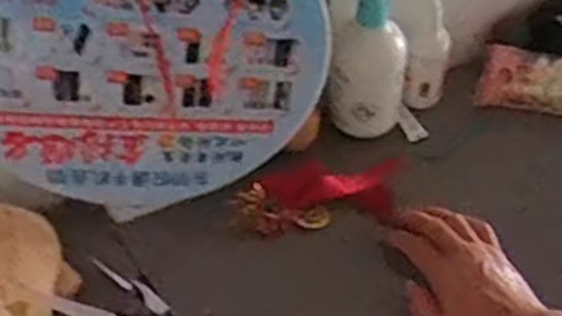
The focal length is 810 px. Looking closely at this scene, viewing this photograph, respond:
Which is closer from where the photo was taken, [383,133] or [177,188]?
[177,188]

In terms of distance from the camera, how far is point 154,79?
1.974ft

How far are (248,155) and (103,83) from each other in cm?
12.9

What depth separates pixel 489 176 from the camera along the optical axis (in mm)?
908

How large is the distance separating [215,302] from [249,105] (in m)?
0.228

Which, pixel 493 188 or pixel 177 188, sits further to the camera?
pixel 493 188

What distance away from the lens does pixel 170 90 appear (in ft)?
2.002

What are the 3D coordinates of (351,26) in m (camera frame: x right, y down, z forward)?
(0.059, -0.109, 0.677)

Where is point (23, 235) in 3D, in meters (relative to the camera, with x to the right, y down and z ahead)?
(-0.196, 0.060, 0.644)

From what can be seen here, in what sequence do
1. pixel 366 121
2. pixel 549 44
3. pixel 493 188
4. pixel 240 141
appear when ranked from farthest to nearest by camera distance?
pixel 493 188
pixel 549 44
pixel 366 121
pixel 240 141

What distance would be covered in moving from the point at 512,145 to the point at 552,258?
172 mm

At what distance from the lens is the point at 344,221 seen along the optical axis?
2.359ft

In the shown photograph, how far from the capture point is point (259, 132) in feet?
2.135

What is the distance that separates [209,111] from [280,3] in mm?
104

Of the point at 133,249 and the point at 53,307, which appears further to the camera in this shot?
the point at 133,249

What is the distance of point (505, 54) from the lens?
0.794 m

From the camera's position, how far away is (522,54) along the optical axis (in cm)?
79.4

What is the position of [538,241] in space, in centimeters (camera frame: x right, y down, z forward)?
(30.6, 9.9, 92.9)

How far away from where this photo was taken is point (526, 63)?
793mm

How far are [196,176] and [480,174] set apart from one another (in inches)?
15.17

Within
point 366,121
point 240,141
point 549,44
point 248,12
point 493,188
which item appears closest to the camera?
point 248,12

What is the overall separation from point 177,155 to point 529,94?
344mm

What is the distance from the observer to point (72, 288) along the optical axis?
64.0cm
